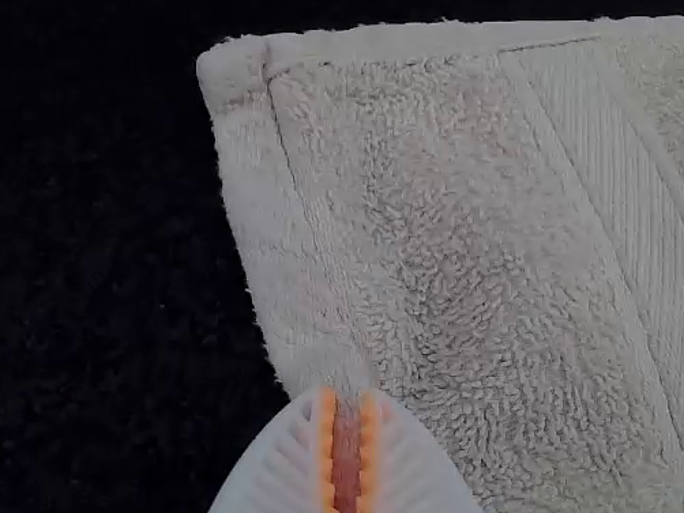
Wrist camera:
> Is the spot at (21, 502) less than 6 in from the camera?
Yes
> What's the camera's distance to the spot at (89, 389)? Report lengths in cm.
Around 12 cm.
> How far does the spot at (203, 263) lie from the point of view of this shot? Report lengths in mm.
Close to 130 mm.
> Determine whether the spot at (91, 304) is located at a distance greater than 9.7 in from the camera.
No
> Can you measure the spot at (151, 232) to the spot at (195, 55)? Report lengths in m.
Straight line: 0.04 m.
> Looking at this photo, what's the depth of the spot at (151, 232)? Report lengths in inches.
I'd say 5 in.
